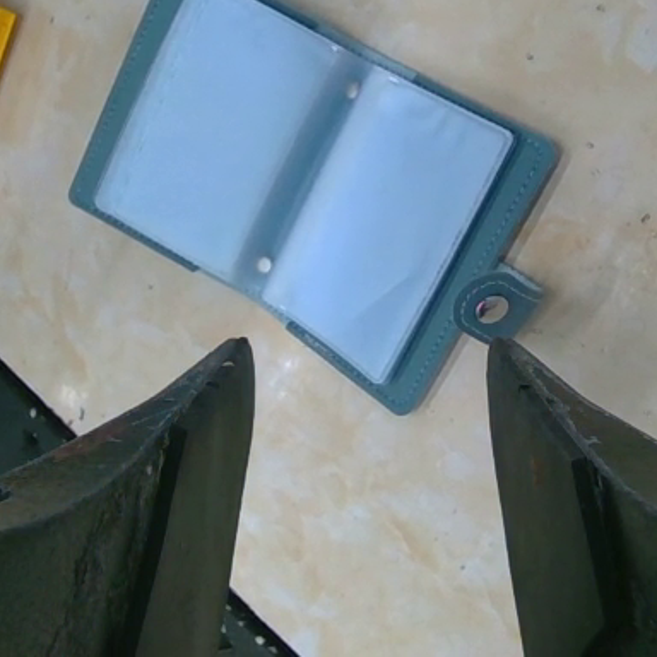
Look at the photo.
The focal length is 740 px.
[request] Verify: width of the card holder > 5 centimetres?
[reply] Yes.
